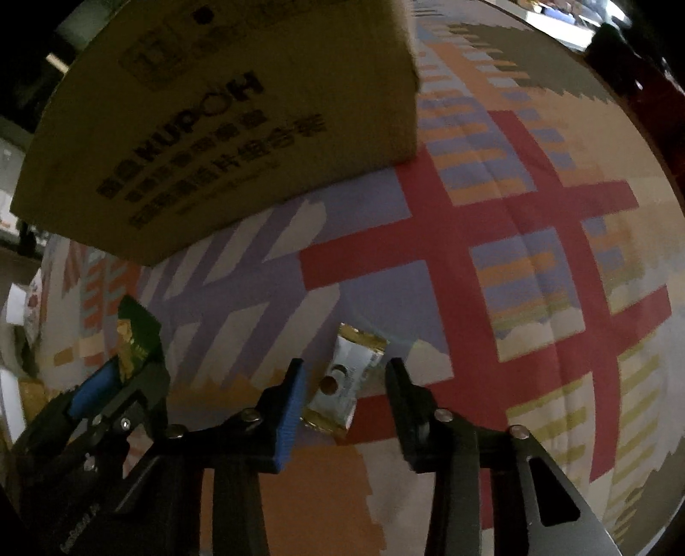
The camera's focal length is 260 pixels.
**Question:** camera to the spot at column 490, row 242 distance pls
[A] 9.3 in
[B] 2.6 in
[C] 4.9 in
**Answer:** [C]

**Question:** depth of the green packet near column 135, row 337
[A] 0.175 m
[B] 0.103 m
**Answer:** [B]

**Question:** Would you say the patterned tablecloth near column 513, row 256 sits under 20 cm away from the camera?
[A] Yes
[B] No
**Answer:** [A]

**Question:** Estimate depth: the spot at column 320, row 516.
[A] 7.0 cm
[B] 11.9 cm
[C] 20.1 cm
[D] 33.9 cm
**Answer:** [B]

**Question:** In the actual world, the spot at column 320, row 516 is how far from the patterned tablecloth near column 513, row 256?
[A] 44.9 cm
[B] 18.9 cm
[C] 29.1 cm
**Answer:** [B]

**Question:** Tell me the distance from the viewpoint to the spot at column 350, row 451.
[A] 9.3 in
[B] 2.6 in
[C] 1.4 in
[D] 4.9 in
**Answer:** [D]

